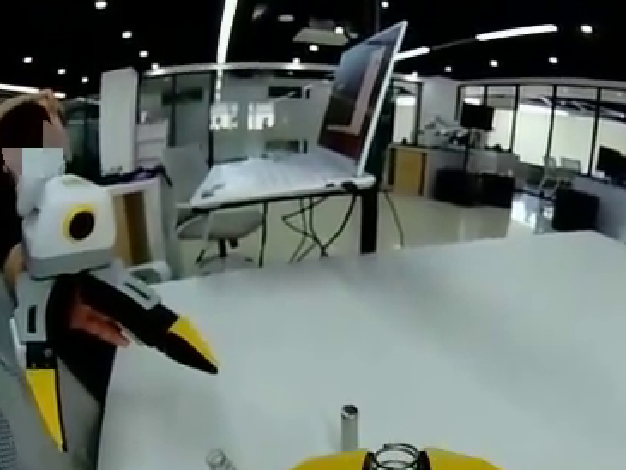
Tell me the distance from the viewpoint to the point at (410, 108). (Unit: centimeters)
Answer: Approximately 530.9 cm.
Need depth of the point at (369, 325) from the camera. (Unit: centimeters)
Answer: Its depth is about 42.1 cm.
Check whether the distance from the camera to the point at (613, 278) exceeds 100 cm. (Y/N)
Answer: N.
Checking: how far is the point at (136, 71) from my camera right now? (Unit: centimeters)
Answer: Maybe 444.3 cm.
